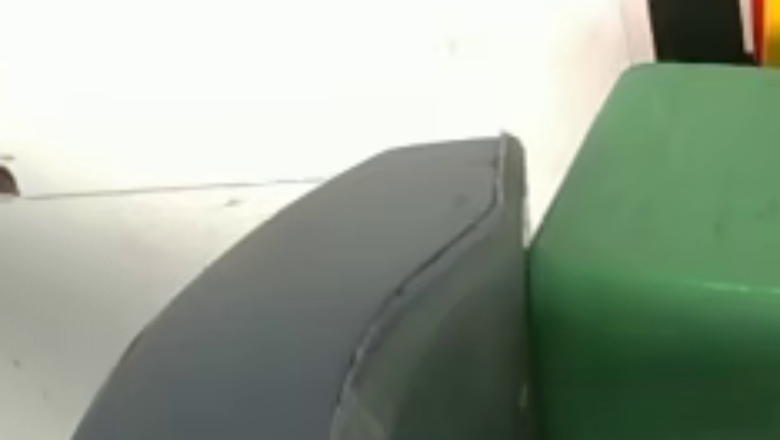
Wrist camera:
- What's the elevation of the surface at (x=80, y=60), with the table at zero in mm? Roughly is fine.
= 0
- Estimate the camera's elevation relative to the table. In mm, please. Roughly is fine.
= 246
